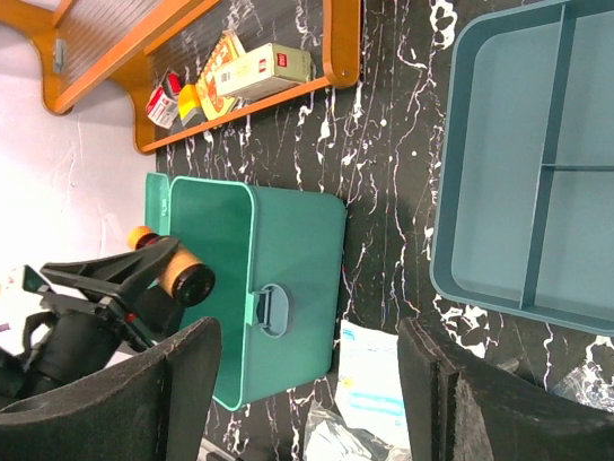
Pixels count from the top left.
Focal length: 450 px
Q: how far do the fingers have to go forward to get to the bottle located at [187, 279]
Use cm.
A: 17.9cm
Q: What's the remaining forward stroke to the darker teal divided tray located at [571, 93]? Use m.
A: 0.211m
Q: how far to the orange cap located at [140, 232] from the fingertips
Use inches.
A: 13.9in
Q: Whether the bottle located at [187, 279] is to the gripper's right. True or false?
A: False
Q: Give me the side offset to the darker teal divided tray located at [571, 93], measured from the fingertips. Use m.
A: Right 0.180m
